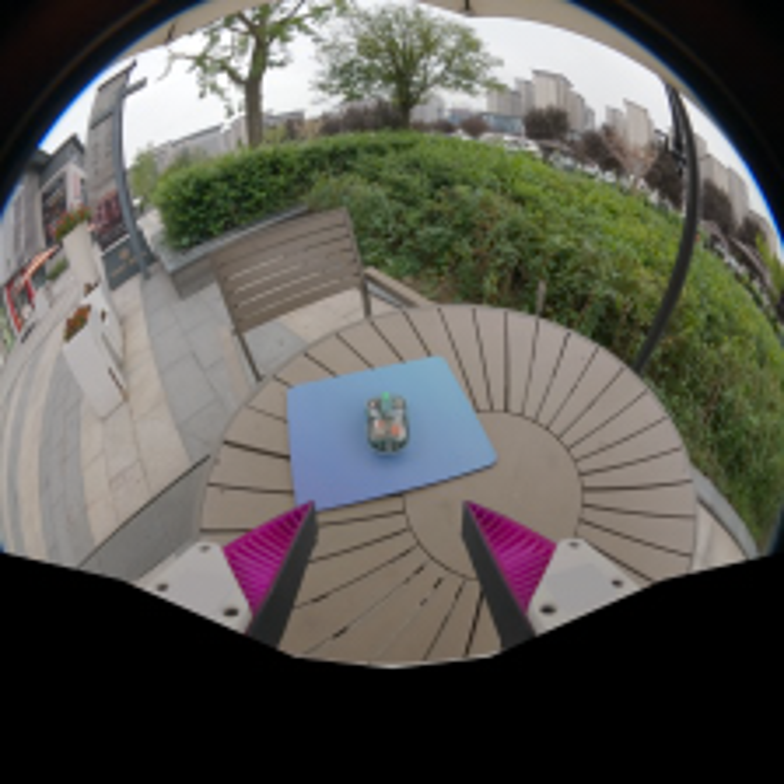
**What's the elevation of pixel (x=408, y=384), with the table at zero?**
0 millimetres.

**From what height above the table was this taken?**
352 millimetres.

